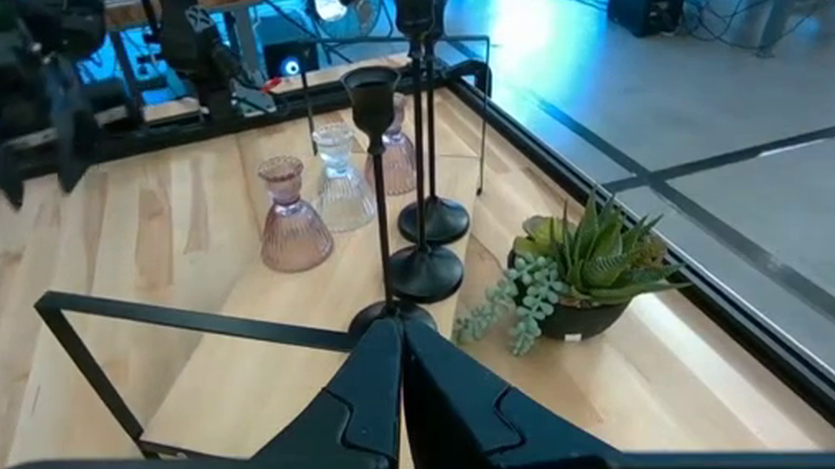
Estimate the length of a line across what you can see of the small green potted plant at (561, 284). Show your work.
True size ≈ 10.7 cm
Opposite edges: (538, 217), (581, 339)
Size in the image = sqrt((581 - 538)^2 + (339 - 217)^2) = 129 px
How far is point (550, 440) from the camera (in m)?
0.062
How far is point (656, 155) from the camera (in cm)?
219.4
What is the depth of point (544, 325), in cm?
43.1
